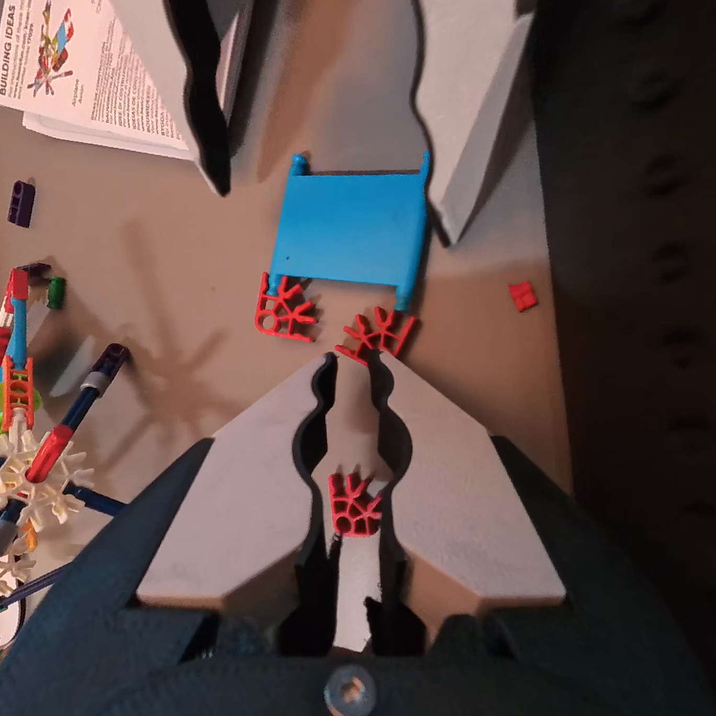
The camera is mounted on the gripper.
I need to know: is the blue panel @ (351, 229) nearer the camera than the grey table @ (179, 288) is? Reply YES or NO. YES
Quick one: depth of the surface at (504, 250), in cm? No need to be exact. 14 cm or so.
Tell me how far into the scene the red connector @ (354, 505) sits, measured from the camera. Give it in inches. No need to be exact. Roughly 6 in from the viewpoint.
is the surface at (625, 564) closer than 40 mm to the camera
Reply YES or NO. NO
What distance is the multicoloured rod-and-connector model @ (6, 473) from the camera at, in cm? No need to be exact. The camera is 14 cm from the multicoloured rod-and-connector model @ (6, 473).
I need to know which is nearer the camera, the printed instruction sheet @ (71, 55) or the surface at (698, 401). The surface at (698, 401), I think.
